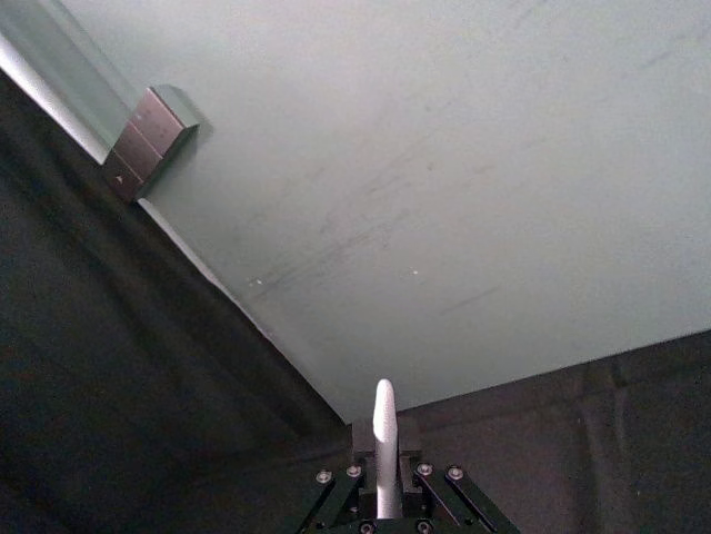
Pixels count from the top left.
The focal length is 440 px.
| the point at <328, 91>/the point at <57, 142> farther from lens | the point at <57, 142> |
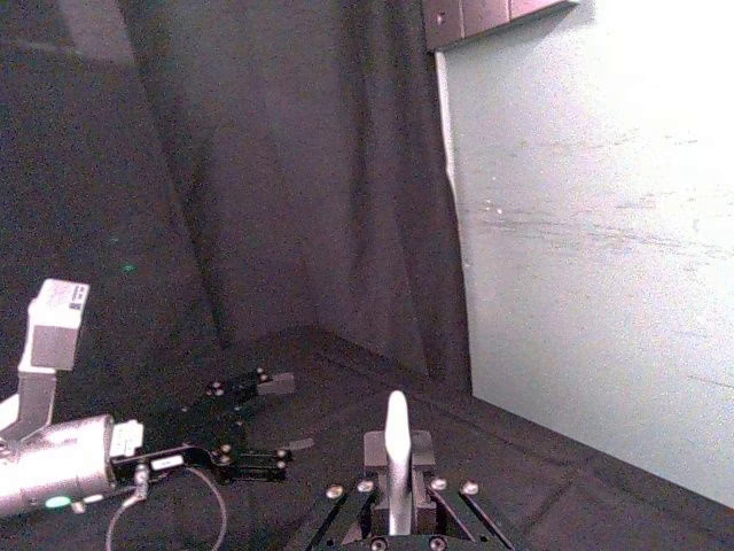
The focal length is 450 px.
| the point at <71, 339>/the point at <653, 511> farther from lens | the point at <653, 511> |
